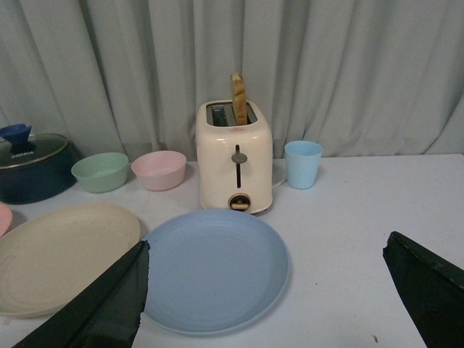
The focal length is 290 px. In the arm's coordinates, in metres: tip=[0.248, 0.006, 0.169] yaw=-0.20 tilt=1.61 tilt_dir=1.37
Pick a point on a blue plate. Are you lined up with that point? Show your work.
Blue plate: pixel (210, 267)
Where the gripper would land if lowered straight down: below the image
Error right in the image: about -0.048 m
Error up in the image: about 0.238 m
Image right, in the arm's axes = (cos(yaw), sin(yaw)) = (cos(-0.20), sin(-0.20)) = (0.980, -0.199)
Image up, in the arm's axes = (-sin(yaw), cos(yaw)) = (0.199, 0.980)
Move = error right * image right + error up * image up = -0.048 * (0.980, -0.199) + 0.238 * (0.199, 0.980) = (0.000, 0.243) m
Target = tip + move = (0.248, 0.006) + (0.000, 0.243) = (0.248, 0.249) m
Length of the move = sqrt(0.000^2 + 0.243^2) = 0.243 m
Lined up (within 0.02 m)? 0.243 >= 0.02, so no
